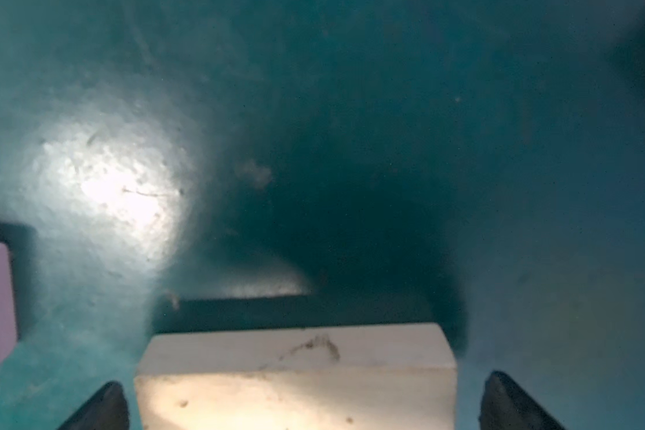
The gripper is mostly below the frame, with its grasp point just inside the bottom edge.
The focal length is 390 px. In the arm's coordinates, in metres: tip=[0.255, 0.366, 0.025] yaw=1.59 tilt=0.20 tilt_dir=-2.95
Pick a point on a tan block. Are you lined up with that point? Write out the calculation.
Tan block: pixel (294, 423)
Where the gripper would land: (291, 402)
Error right in the image ≈ 0.001 m
Error up in the image ≈ -0.003 m
Image right, in the arm's axes = (cos(yaw), sin(yaw)) = (cos(1.59), sin(1.59)) = (-0.019, 1.000)
Image up, in the arm's axes = (-sin(yaw), cos(yaw)) = (-1.000, -0.019)
Move = error right * image right + error up * image up = 0.001 * (-0.019, 1.000) + (-0.003) * (-1.000, -0.019) = (0.003, 0.001) m
Target = tip + move = (0.255, 0.366) + (0.003, 0.001) = (0.258, 0.367) m
Length of the move = sqrt(0.003^2 + 0.001^2) = 0.003 m
Lined up (within 0.02 m)? 0.003 < 0.02, so yes
